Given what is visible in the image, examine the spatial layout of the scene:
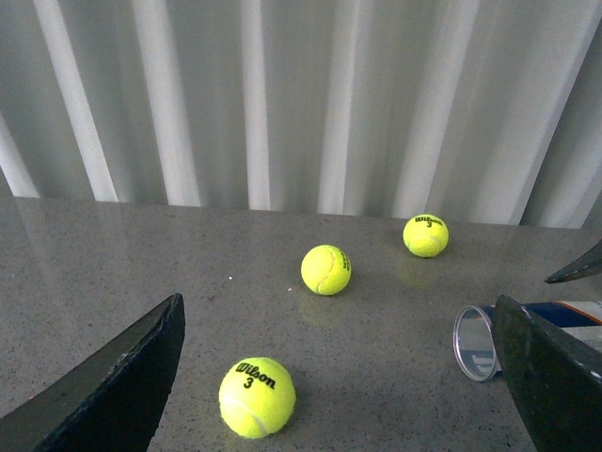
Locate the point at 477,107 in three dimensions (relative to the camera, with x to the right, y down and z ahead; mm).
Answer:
(290, -203, 612)

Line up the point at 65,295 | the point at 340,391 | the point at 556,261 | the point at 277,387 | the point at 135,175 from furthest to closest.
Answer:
1. the point at 135,175
2. the point at 556,261
3. the point at 65,295
4. the point at 340,391
5. the point at 277,387

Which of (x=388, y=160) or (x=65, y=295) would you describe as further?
(x=388, y=160)

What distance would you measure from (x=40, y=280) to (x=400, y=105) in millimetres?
598

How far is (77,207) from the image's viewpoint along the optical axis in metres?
0.689

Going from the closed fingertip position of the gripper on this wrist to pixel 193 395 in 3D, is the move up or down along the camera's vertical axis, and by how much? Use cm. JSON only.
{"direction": "down", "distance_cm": 14.2}

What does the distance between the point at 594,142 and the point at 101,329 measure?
788mm

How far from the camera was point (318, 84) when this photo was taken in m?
0.601

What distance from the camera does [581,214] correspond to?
27.42 inches

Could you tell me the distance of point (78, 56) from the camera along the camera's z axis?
0.563 metres

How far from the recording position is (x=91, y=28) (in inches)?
22.12

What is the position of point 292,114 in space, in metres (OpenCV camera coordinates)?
(-0.014, -0.196, 0.629)

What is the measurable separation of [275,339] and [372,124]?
38.7 centimetres

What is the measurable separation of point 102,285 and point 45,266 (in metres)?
0.105

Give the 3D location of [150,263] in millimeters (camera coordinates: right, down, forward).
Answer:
(-223, 47, 554)

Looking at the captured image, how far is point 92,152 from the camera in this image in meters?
0.659

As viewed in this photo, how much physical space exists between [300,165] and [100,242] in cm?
35.9

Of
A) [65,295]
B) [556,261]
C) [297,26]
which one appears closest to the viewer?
[65,295]

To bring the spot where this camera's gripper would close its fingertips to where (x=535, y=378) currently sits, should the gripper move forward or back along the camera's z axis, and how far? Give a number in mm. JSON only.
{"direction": "back", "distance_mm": 18}

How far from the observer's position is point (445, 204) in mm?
711

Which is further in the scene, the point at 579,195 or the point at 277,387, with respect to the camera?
the point at 579,195

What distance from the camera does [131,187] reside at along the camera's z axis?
2.367ft

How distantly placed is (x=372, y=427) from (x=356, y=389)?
0.042m

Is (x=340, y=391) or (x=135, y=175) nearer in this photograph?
(x=340, y=391)

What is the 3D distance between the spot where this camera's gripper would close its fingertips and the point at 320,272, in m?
0.380

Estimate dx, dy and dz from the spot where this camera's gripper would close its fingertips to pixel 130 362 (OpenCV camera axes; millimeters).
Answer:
(-42, 4, -29)

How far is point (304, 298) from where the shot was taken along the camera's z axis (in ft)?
1.658
